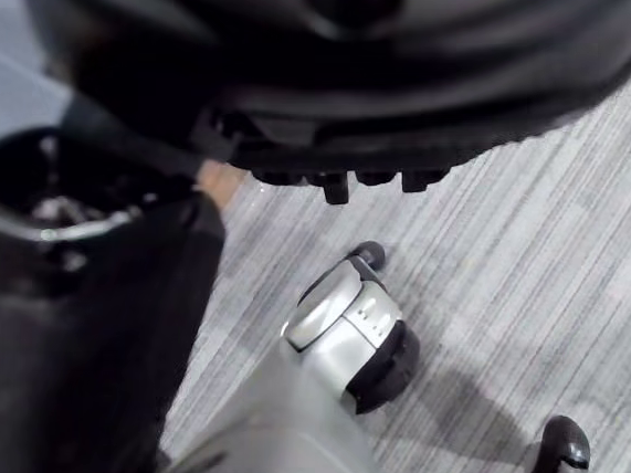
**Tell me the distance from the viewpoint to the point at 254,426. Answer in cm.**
~12.6 cm

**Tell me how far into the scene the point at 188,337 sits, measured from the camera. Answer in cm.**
~6.1 cm

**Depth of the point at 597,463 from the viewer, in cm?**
~52.3 cm

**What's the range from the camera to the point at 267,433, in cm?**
~11.9 cm

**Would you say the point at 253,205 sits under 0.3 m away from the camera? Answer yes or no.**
No

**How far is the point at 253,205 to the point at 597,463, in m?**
~0.749 m

